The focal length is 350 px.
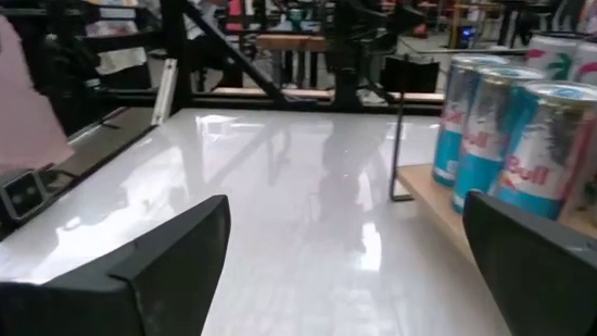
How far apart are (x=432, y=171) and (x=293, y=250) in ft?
0.578

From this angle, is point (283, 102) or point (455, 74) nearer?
point (455, 74)

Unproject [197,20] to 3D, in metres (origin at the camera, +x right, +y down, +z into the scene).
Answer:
(-0.215, -0.313, 0.741)

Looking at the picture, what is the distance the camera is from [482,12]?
4.176m

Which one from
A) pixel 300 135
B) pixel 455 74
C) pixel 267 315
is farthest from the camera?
pixel 300 135

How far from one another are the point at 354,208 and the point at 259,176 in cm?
14.1

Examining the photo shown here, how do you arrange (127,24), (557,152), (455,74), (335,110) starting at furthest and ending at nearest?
1. (127,24)
2. (335,110)
3. (455,74)
4. (557,152)

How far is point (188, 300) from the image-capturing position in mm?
81

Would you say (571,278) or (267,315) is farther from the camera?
(267,315)

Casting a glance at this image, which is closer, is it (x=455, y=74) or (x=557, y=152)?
(x=557, y=152)

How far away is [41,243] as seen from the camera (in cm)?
36.2

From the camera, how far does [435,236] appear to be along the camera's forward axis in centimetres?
36.1

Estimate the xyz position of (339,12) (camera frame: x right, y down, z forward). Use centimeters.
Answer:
(6.2, -23.6, 52.5)

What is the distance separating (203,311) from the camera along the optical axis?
8.9 cm

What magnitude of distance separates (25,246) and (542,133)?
1.516 ft

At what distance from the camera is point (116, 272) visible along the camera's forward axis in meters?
0.062

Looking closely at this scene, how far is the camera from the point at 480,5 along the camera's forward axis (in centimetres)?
414.8

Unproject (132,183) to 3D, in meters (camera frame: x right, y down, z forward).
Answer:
(-0.217, 0.020, 0.468)

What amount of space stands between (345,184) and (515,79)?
24.3 centimetres

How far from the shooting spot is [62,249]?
0.352 m

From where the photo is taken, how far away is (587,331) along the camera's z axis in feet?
0.205

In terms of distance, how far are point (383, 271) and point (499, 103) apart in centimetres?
17.3

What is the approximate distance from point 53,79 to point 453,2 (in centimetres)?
463.2
